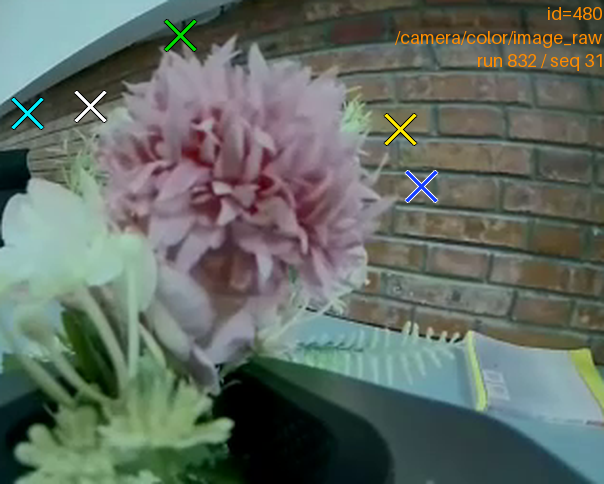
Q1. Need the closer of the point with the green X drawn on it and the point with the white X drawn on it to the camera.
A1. point with the green X drawn on it

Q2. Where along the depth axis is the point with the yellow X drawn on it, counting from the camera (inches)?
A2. 20.7

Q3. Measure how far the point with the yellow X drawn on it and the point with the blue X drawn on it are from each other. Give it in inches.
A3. 4.2

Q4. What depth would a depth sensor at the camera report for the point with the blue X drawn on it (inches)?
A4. 21.1

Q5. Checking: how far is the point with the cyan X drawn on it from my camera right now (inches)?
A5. 36.2

